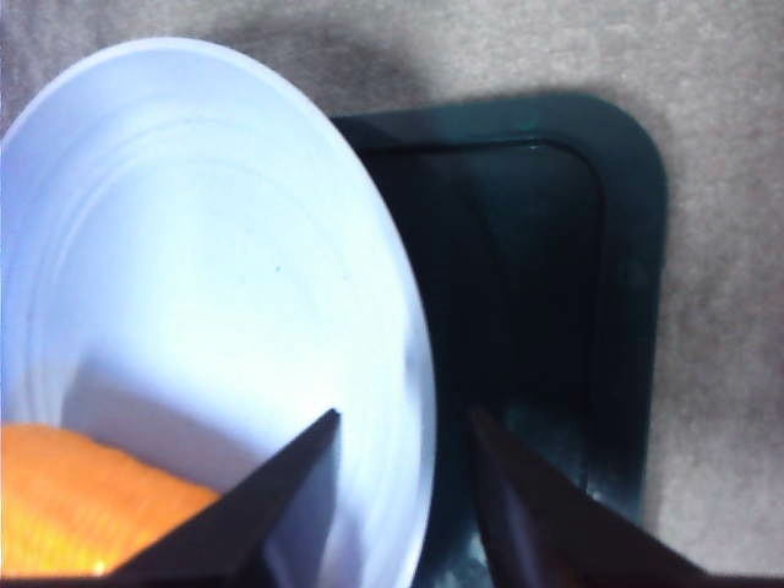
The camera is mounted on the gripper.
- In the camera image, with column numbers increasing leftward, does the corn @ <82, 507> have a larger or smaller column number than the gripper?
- Larger.
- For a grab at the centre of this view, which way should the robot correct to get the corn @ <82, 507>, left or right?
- Left.
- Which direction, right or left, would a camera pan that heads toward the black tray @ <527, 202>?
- Right.
